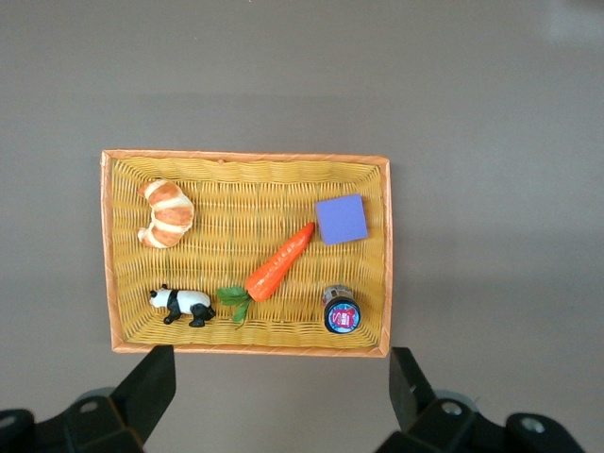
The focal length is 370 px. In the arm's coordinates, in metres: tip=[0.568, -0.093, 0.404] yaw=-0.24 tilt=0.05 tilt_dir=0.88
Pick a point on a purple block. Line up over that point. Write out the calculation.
Purple block: at (343, 224)
Spot straight below the gripper: (293, 260)
Error right in the image ≈ 0.069 m
Error up in the image ≈ 0.055 m
Image right, in the arm's axes = (cos(yaw), sin(yaw)) = (cos(-0.24), sin(-0.24)) = (0.971, -0.238)
Image up, in the arm's axes = (-sin(yaw), cos(yaw)) = (0.238, 0.971)
Move = error right · image right + error up · image up = 0.069 · (0.971, -0.238) + 0.055 · (0.238, 0.971) = (0.080, 0.037) m
New position = tip + move = (0.568, -0.093) + (0.080, 0.037) = (0.648, -0.056) m
Length of the move = √(0.080² + 0.037²) = 0.088 m
Lined up to begin with (within 0.02 m)? 0.088 ≥ 0.02, so no
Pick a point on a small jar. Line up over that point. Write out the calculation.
Small jar: at (343, 313)
Spot straight below the gripper: (293, 260)
Error right in the image ≈ 0.065 m
Error up in the image ≈ -0.064 m
Image right, in the arm's axes = (cos(yaw), sin(yaw)) = (cos(-0.24), sin(-0.24)) = (0.971, -0.238)
Image up, in the arm's axes = (-sin(yaw), cos(yaw)) = (0.238, 0.971)
Move = error right · image right + error up · image up = 0.065 · (0.971, -0.238) + (-0.064) · (0.238, 0.971) = (0.048, -0.078) m
New position = tip + move = (0.568, -0.093) + (0.048, -0.078) = (0.616, -0.171) m
Length of the move = √(0.048² + (-0.078)²) = 0.092 m
Lined up to begin with (within 0.02 m)? 0.092 ≥ 0.02, so no
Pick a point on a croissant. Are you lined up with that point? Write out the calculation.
Croissant: at (173, 211)
Spot straight below the gripper: (293, 260)
Error right in the image ≈ -0.166 m
Error up in the image ≈ 0.075 m
Image right, in the arm's axes = (cos(yaw), sin(yaw)) = (cos(-0.24), sin(-0.24)) = (0.971, -0.238)
Image up, in the arm's axes = (-sin(yaw), cos(yaw)) = (0.238, 0.971)
Move = error right · image right + error up · image up = -0.166 · (0.971, -0.238) + 0.075 · (0.238, 0.971) = (-0.143, 0.112) m
New position = tip + move = (0.568, -0.093) + (-0.143, 0.112) = (0.425, 0.019) m
Length of the move = √((-0.143)² + 0.112²) = 0.182 m
Lined up (within 0.02 m)? 0.182 ≥ 0.02, so no
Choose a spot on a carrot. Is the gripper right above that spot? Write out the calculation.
Carrot: at (265, 280)
Spot straight below the gripper: (293, 260)
Error right in the image ≈ -0.041 m
Error up in the image ≈ -0.026 m
Image right, in the arm's axes = (cos(yaw), sin(yaw)) = (cos(-0.24), sin(-0.24)) = (0.971, -0.238)
Image up, in the arm's axes = (-sin(yaw), cos(yaw)) = (0.238, 0.971)
Move = error right · image right + error up · image up = -0.041 · (0.971, -0.238) + (-0.026) · (0.238, 0.971) = (-0.046, -0.015) m
New position = tip + move = (0.568, -0.093) + (-0.046, -0.015) = (0.522, -0.108) m
Length of the move = √((-0.046)² + (-0.015)²) = 0.048 m
Lined up (within 0.02 m)? 0.048 ≥ 0.02, so no
